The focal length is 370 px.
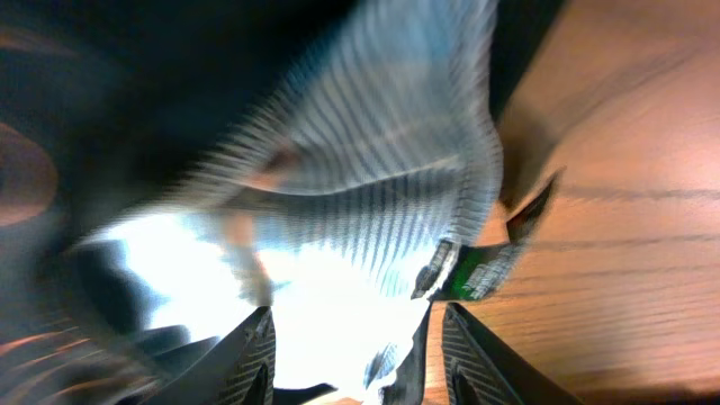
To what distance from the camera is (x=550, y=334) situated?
0.561 ft

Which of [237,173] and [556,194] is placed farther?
[556,194]

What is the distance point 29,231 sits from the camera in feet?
0.357

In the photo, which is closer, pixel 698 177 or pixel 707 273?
pixel 698 177

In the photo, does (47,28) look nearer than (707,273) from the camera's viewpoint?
Yes

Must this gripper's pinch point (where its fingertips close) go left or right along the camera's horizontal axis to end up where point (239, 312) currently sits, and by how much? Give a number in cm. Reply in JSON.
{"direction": "left", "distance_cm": 4.0}

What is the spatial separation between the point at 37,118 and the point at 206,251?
57 millimetres

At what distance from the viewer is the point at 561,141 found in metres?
0.114

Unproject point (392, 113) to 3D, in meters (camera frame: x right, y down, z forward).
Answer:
(0.009, -0.023, 0.097)

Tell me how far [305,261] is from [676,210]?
0.135m

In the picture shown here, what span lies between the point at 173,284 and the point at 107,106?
2.26 inches

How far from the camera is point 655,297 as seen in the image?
0.523 ft

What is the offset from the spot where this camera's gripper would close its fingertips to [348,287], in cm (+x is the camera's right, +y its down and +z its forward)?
(-0.3, -0.7, 2.4)

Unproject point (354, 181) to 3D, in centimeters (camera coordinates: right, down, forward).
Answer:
(-0.1, -0.5, 10.3)

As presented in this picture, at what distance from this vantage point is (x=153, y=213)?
0.108m

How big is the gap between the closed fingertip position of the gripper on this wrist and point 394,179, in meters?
0.043

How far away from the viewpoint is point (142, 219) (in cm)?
10.8

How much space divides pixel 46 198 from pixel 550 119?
0.152m

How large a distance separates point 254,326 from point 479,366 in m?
0.047

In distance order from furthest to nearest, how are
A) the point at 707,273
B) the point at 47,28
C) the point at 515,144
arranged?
the point at 707,273 > the point at 515,144 > the point at 47,28

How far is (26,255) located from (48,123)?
0.145ft

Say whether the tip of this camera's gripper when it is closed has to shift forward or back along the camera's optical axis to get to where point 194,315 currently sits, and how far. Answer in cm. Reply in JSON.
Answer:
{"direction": "forward", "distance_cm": 3.1}

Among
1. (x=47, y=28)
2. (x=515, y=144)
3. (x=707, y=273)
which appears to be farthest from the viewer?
(x=707, y=273)

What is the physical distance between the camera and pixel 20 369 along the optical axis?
0.130 meters

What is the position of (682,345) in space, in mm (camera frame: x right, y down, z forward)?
(163, 73, 181)

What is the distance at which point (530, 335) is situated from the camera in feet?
0.558

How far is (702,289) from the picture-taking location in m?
0.158
